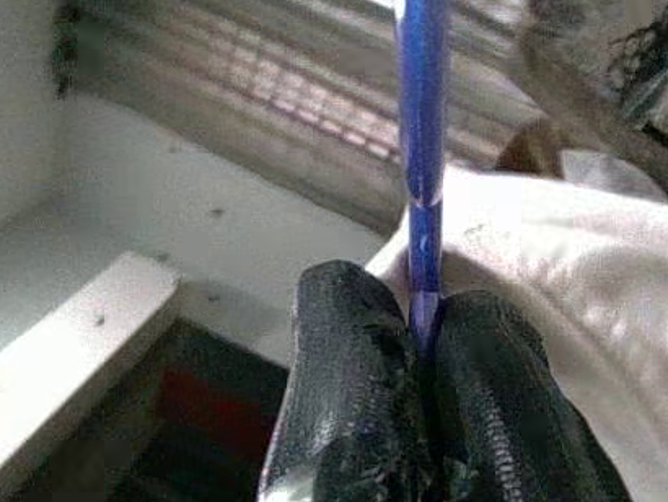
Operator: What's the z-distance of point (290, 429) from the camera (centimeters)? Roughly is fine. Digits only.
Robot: 7
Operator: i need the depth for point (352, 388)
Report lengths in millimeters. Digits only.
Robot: 66
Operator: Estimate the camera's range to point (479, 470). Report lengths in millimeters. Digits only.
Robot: 62
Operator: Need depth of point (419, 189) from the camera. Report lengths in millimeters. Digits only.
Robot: 84
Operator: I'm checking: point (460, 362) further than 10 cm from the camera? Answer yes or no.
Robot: no
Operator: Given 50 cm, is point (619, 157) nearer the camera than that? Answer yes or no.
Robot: no
